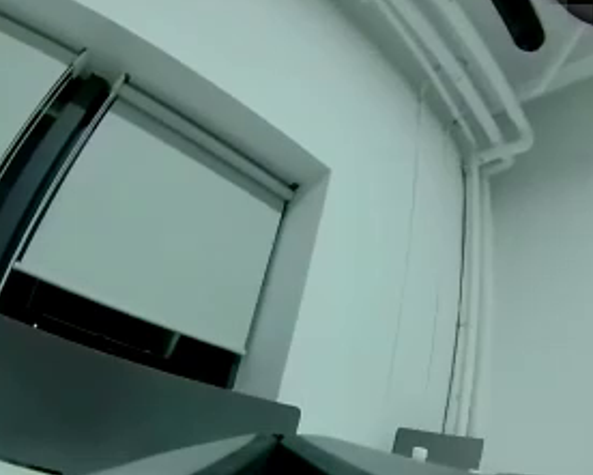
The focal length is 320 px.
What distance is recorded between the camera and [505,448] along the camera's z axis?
1254 mm

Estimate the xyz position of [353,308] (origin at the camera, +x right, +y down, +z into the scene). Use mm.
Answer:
(189, 230, 1042)

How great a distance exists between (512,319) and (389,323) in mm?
962

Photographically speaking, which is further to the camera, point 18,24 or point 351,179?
point 351,179

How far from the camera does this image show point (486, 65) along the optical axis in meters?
1.552

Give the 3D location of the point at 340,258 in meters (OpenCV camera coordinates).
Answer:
(0.143, 0.068, 1.047)

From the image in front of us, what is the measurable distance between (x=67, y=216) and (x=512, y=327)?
6.686 feet

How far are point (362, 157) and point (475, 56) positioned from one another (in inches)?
38.46

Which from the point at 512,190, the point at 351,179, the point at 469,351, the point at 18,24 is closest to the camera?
the point at 18,24

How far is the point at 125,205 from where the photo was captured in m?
0.822

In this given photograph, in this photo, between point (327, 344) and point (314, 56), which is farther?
point (314, 56)

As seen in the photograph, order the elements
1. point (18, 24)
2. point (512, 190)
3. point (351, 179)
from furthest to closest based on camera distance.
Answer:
point (512, 190) > point (351, 179) > point (18, 24)

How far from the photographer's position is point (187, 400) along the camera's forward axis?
1.834 feet

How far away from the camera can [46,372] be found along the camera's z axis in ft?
1.379

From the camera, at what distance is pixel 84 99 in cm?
83.0

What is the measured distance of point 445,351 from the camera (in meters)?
1.435

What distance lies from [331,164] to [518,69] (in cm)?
222.8

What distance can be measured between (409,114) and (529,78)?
4.909ft

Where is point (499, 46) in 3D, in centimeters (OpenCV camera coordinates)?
(152.3, -145.9, 211.2)

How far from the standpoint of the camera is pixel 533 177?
6.335 feet

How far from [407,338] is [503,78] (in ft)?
4.944

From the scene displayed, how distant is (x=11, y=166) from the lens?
658mm

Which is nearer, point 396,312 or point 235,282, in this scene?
point 235,282
